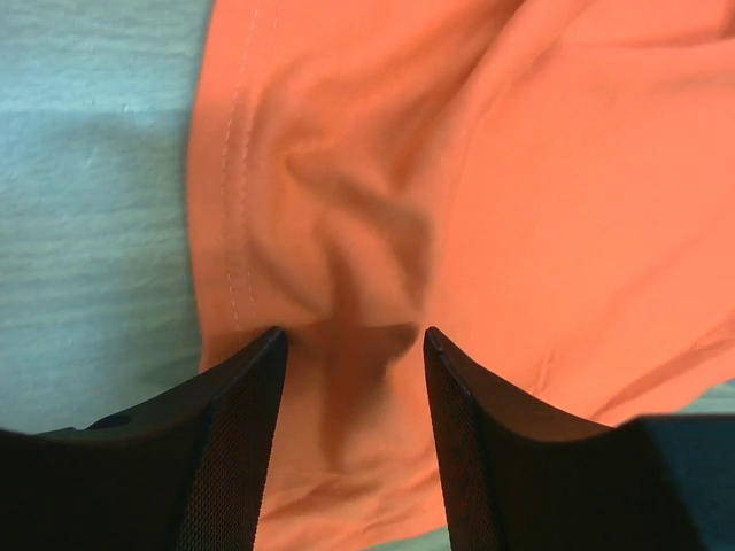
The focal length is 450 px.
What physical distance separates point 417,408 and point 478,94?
116 millimetres

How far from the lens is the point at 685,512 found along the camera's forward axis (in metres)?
0.030

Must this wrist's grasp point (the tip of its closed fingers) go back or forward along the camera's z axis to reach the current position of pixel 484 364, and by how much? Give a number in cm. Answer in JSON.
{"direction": "forward", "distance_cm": 3.5}

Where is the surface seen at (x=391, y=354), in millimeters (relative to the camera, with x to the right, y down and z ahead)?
(8, 27, 165)

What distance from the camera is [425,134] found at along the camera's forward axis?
0.486 feet

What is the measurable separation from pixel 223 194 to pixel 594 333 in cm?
17.1

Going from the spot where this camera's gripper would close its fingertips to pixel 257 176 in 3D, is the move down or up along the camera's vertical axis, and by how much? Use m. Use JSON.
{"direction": "up", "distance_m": 0.050}

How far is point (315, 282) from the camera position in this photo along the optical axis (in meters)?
0.150

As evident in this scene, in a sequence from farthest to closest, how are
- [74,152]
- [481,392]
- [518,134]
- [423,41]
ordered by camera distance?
[518,134]
[423,41]
[74,152]
[481,392]

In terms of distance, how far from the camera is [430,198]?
0.149 metres

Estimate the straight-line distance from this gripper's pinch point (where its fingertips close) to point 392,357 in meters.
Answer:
0.023

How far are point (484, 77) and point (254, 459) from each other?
13.5 cm

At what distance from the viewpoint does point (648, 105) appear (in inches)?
7.29

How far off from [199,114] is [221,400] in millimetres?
82

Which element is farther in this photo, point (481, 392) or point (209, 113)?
point (209, 113)

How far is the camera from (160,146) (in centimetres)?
12.6

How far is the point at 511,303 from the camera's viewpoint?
0.600 ft

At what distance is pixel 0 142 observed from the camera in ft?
0.370

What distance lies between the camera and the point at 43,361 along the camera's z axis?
5.04 inches

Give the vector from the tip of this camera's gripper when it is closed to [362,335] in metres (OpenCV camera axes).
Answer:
(0.003, 0.001, 0.011)

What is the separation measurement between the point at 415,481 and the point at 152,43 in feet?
0.583

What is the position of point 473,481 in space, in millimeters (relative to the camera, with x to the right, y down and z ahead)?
(17, 33, 74)

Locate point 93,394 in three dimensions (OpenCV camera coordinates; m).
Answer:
(-0.084, 0.034, 0.135)

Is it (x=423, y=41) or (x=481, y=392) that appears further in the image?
(x=423, y=41)

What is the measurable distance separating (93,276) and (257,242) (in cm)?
4.7

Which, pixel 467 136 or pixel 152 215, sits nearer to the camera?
pixel 152 215

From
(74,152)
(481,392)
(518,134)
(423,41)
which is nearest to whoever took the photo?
(481,392)
